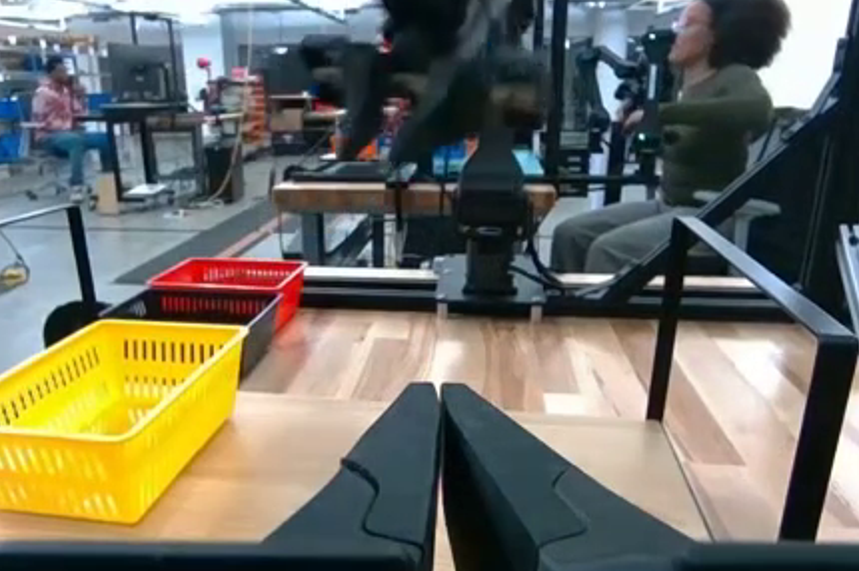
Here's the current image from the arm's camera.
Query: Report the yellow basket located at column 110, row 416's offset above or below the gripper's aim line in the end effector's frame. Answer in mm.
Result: Down: 166 mm.
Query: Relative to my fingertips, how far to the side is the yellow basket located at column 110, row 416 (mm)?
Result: Left: 199 mm.
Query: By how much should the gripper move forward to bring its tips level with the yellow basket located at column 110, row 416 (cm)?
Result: 28.8 cm.
